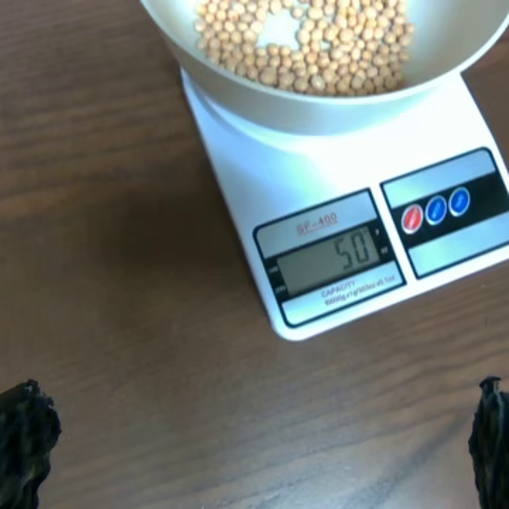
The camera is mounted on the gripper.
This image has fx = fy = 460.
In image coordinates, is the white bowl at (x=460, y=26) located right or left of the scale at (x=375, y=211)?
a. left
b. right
b
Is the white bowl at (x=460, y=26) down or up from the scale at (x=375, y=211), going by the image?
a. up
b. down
a
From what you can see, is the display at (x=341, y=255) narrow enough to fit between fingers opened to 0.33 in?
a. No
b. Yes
a
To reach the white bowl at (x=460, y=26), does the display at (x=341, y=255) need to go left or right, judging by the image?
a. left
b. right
b
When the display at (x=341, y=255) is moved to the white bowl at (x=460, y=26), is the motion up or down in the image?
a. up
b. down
a
